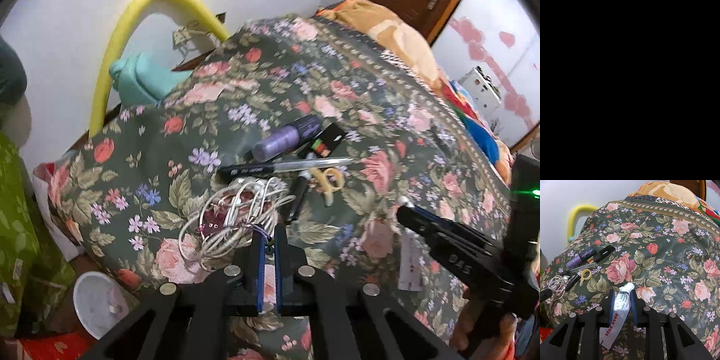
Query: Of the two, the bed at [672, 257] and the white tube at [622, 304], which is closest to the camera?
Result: Looking at the bed at [672, 257] and the white tube at [622, 304], the camera sits closer to the white tube.
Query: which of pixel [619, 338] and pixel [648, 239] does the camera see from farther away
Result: Between pixel [619, 338] and pixel [648, 239], the object deeper in the scene is pixel [648, 239].
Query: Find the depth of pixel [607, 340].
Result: The depth of pixel [607, 340] is 8.1 centimeters.
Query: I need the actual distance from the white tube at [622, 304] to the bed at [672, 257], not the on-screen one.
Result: As the crow flies, the white tube at [622, 304] to the bed at [672, 257] is 14.2 centimeters.
